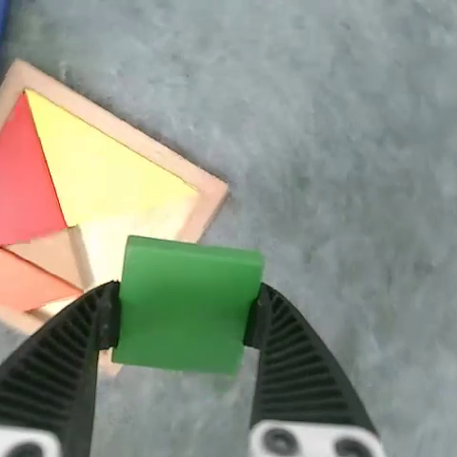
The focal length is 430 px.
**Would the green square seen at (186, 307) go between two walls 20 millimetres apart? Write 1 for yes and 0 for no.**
0

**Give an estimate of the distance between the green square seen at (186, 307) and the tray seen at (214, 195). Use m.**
0.110

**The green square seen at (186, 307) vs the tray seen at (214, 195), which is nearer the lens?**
green square

